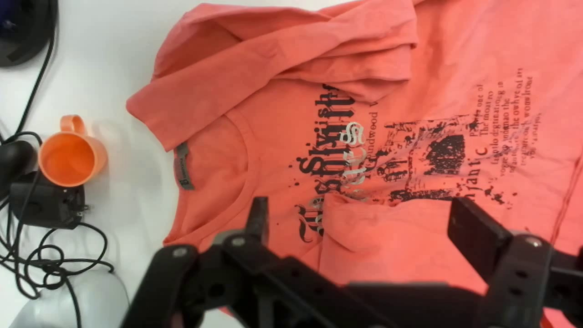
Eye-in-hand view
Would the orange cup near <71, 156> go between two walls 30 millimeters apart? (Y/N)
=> N
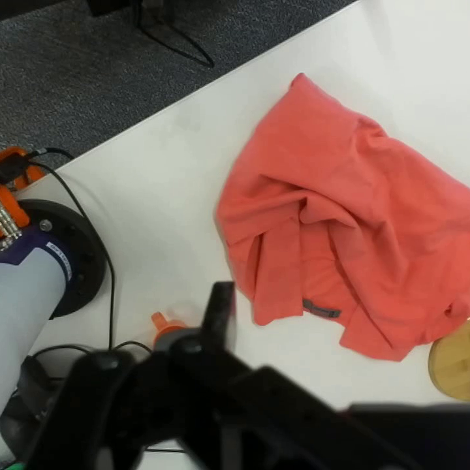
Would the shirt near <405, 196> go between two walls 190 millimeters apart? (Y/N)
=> N
